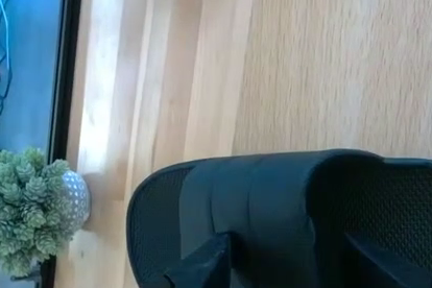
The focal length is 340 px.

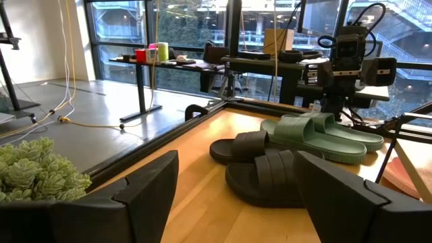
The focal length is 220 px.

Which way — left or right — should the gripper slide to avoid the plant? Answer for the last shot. Right
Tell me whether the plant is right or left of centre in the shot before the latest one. Left
